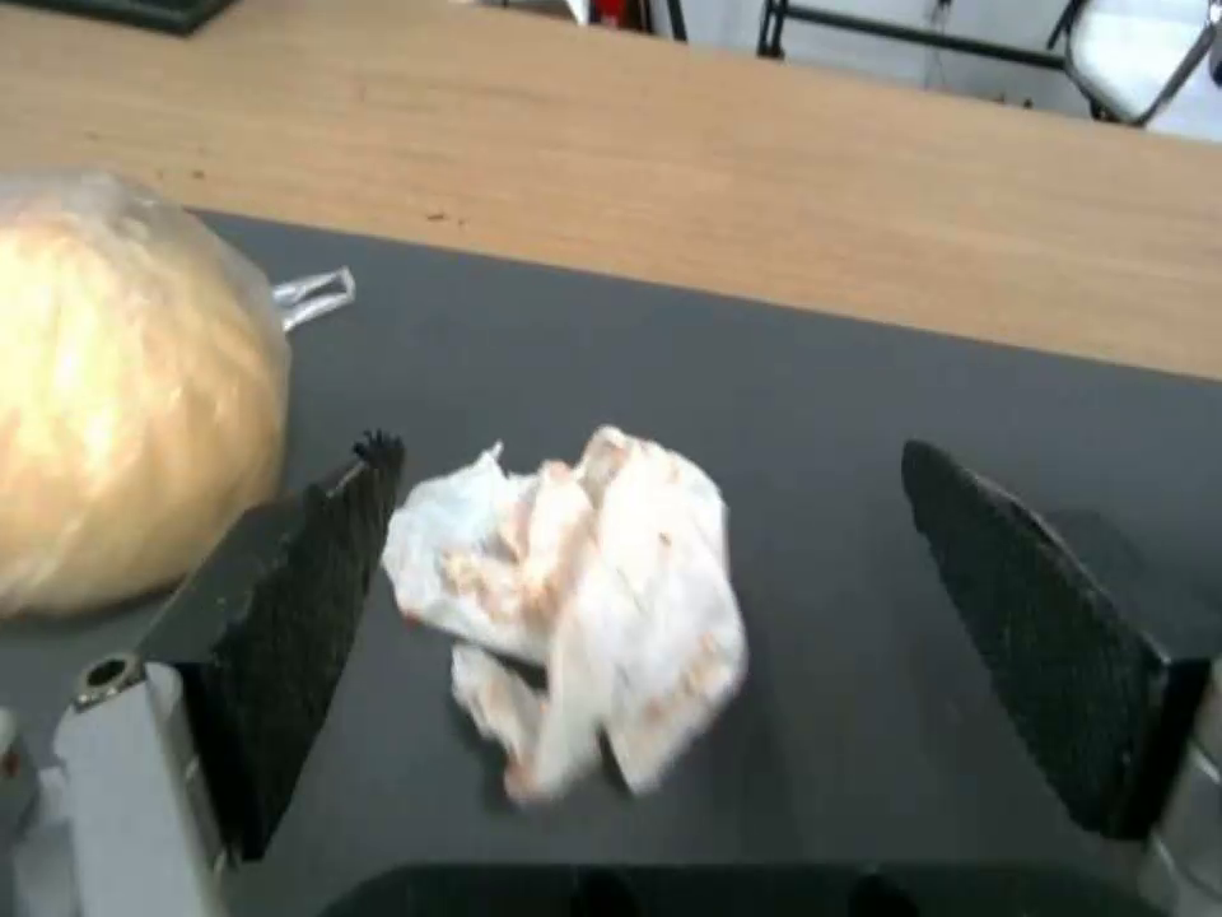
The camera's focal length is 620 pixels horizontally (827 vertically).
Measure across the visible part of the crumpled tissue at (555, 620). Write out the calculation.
Actual span ≈ 6.7 cm
Edges: (454, 638), (733, 591)
Span in the image = √((733 − 454)² + (638 − 591)²) = 283 px
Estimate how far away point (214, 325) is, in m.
0.149
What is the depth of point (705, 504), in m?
0.148
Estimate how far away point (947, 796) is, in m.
0.144
